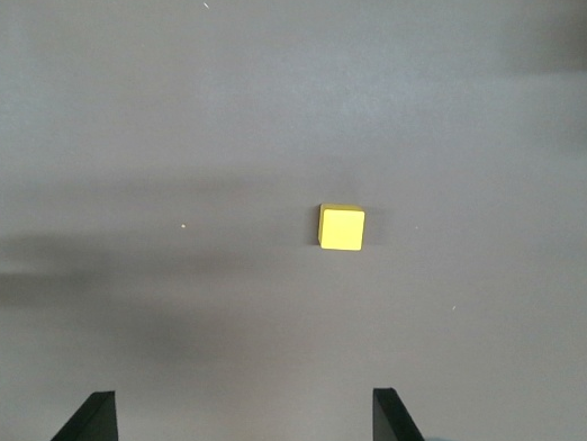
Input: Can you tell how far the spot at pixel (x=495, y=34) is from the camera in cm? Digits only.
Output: 53.8
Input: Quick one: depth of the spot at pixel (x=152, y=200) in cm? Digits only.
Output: 57.3
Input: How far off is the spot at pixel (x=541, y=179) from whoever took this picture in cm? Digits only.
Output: 57.4
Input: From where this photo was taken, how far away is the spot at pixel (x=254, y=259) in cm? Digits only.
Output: 59.1
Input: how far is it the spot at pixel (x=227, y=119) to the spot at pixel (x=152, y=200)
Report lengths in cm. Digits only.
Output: 14.6
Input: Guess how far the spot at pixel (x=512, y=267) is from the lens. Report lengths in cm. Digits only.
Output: 59.8
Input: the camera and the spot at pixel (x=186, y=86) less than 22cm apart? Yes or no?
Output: no
